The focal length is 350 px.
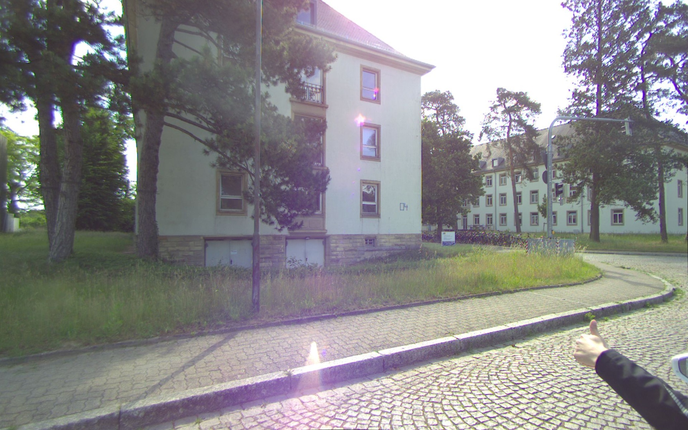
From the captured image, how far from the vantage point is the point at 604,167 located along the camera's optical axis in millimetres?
26344

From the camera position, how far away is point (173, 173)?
1655cm

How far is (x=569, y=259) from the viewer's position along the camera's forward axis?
11.1 m

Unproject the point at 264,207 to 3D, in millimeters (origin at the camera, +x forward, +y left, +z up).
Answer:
(10814, 2528, 303)

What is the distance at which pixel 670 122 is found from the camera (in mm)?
24600

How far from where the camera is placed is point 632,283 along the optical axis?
363 inches

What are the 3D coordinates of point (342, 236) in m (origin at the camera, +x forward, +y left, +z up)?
(21.06, 0.25, -1.10)

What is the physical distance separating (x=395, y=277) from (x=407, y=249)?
14338 mm

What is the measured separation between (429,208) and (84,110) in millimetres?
35442

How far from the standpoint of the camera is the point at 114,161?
44.3 meters

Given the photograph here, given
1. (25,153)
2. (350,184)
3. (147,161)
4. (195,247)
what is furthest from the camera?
(25,153)

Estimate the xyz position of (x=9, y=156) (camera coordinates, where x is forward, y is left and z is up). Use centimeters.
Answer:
(6447, 6169, 1076)

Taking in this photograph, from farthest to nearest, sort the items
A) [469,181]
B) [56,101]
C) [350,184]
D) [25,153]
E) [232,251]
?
[25,153], [469,181], [350,184], [232,251], [56,101]

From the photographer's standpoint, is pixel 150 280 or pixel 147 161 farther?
pixel 147 161

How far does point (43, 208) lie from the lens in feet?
38.9

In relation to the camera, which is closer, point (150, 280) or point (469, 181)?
point (150, 280)

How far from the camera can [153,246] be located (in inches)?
513

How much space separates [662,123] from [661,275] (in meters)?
18.8

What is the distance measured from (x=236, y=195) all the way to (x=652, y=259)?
20076 mm

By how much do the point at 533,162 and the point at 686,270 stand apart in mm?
38894

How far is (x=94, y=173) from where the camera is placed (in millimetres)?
41302

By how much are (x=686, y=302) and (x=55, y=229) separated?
16018 millimetres
